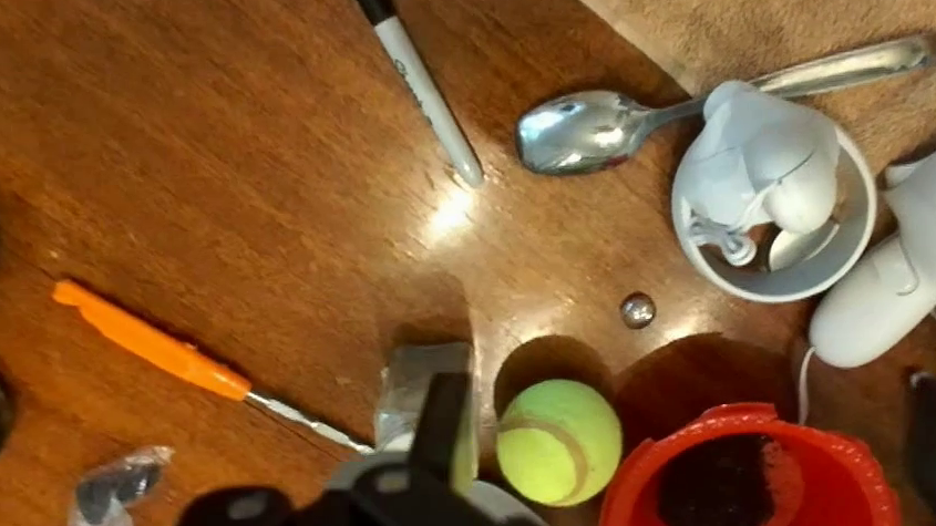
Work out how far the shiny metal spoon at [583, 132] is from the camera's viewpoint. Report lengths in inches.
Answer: The shiny metal spoon at [583, 132] sits about 15.3 in away.
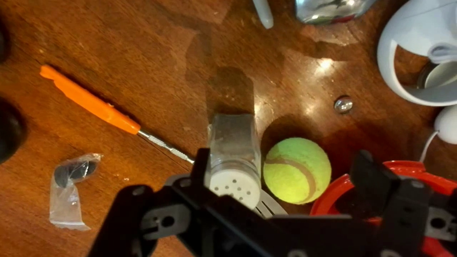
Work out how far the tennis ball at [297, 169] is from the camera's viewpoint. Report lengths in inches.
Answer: The tennis ball at [297, 169] sits about 9.0 in away.
